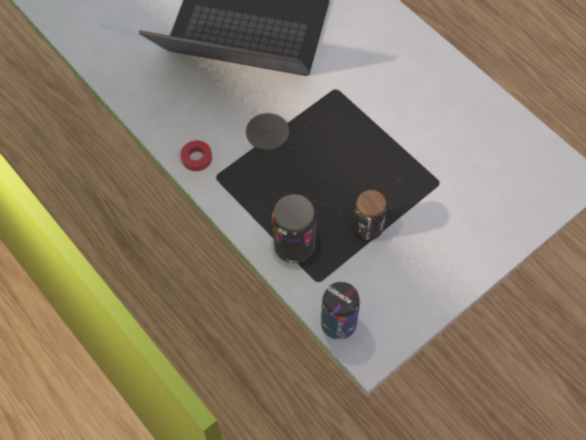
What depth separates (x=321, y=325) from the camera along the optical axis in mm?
1697

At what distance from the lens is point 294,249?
5.628 ft

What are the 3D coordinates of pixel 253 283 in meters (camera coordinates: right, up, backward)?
(-0.111, -0.178, -2.514)

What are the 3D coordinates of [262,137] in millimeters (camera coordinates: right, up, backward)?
(-65, 174, -1911)

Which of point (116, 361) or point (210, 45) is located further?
point (210, 45)

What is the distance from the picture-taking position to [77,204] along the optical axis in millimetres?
2636

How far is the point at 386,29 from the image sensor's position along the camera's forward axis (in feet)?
6.727

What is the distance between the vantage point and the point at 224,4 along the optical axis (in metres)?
2.074

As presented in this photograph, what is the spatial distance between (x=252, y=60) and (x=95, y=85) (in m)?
0.364

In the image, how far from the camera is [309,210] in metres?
1.668

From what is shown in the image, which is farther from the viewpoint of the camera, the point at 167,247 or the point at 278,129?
the point at 167,247

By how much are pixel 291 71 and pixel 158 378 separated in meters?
0.996

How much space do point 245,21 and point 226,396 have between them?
970 mm

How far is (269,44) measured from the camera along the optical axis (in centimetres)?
201.7

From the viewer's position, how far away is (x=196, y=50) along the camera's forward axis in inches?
75.66

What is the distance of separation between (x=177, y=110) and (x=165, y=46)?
5.57 inches

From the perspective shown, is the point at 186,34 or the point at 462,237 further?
the point at 186,34

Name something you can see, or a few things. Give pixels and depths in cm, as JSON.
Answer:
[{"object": "coaster", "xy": [267, 131], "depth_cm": 191.8}]
